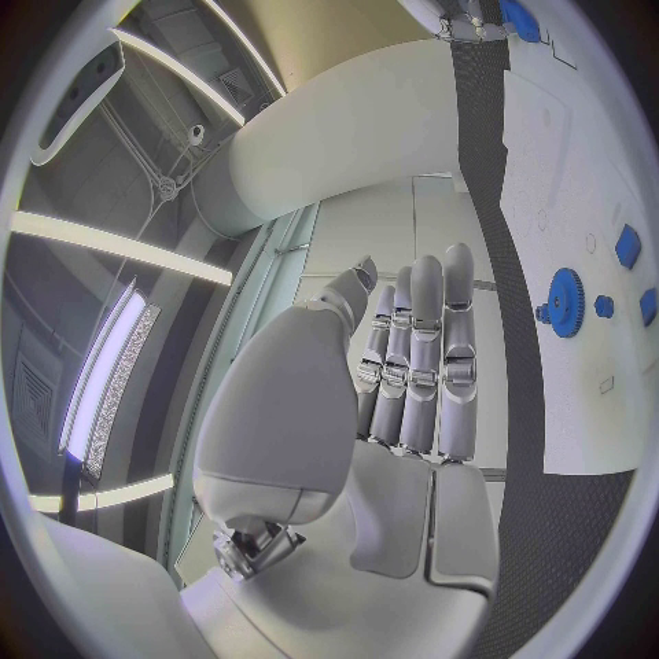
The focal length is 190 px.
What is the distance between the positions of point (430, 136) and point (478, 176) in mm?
766

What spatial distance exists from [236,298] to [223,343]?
0.369 m

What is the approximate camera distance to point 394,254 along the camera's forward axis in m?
1.203

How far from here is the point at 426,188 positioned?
1321 millimetres

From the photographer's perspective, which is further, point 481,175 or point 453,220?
point 453,220

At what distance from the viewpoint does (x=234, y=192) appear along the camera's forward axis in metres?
1.329

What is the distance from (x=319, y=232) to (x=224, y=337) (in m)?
1.113

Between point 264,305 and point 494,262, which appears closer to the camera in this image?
point 494,262

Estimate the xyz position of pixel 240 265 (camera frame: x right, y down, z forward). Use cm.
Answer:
(-86.0, -49.2, 159.3)

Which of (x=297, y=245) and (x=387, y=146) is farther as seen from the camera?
(x=297, y=245)

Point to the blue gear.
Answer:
(566,302)

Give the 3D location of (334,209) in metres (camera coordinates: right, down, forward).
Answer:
(0.017, -0.929, 1.641)

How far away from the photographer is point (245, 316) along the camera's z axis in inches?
65.77

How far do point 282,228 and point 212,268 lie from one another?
1.158 meters

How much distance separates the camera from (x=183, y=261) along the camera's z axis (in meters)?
1.017

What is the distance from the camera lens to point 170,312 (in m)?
1.273

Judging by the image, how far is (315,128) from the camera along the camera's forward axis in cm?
91.8

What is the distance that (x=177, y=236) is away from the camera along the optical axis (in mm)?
1543
